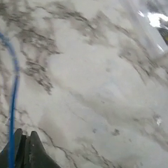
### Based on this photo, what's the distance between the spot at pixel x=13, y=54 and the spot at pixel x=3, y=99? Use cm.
Roughly 7.1 cm.

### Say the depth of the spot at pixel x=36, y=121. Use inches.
Around 14.1 in.

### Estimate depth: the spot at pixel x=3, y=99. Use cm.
The camera is 39.6 cm from the spot at pixel x=3, y=99.

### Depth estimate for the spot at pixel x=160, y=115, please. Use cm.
That's 29.2 cm.

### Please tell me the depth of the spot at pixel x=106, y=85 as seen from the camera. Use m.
Roughly 0.329 m from the viewpoint.

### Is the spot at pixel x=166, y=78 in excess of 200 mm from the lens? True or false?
True

